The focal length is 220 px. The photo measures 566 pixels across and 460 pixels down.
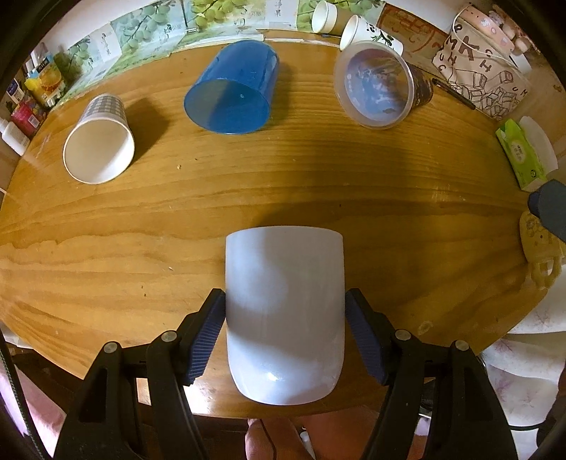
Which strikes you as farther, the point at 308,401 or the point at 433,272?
the point at 433,272

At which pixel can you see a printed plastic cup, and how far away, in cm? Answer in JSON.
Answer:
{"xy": [378, 82], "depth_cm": 19.4}

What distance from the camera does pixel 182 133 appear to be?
176 mm

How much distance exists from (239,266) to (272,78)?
0.163m

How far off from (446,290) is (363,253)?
0.319ft

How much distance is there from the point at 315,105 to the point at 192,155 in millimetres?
133

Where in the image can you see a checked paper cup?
(100, 141)

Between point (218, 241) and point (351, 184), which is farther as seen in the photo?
point (351, 184)

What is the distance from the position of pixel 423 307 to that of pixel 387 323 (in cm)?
10.5

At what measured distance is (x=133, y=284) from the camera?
13.9cm

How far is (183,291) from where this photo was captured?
142mm

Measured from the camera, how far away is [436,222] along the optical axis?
0.564ft

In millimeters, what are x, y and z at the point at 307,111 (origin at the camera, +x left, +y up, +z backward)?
(-24, 125, -192)

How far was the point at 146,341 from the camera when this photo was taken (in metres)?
0.129

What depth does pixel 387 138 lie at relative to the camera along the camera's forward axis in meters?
0.192

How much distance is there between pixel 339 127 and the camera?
0.622 ft

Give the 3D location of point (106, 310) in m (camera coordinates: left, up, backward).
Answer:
(0.149, -0.062, -0.131)

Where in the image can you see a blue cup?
(232, 90)

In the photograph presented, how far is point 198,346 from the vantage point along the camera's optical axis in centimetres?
7.3

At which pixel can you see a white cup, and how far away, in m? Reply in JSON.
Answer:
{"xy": [284, 311], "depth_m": 0.090}

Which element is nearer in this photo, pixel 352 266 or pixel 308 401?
pixel 308 401
